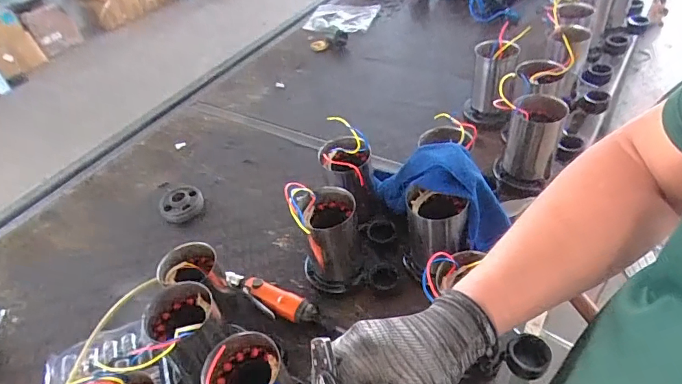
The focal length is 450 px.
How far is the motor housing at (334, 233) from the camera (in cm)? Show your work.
Edge pixels: (326, 186), (335, 293)
Real span across the view ≈ 18.4 cm
Apparent span = √((335 - 326)² + (293 - 186)²) = 107 px
Depth = focal length × real span / apparent span = 450 × 18.4 / 107 = 77.4 cm
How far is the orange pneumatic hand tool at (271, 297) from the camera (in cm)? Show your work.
Edge pixels: (225, 279), (316, 319)
Real span across the view ≈ 17.2 cm
Apparent span = √((316 - 225)² + (319 - 279)²) = 99 px
Depth = focal length × real span / apparent span = 450 × 17.2 / 99 = 78.2 cm
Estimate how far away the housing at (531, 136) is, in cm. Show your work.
Edge pixels: (547, 94), (517, 188)
Real span across the view ≈ 18.9 cm
Apparent span = √((547 - 517)² + (188 - 94)²) = 99 px
Depth = focal length × real span / apparent span = 450 × 18.9 / 99 = 85.9 cm
